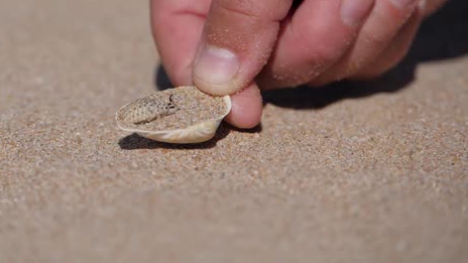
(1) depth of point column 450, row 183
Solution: Maybe 274 millimeters.
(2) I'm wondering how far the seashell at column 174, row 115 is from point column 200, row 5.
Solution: approx 55 millimeters
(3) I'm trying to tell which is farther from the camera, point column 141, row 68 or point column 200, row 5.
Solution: Point column 141, row 68 is the farther one.
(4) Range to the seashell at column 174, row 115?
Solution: Depth: 292 millimeters.
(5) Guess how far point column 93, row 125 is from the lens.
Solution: Its depth is about 321 millimeters.
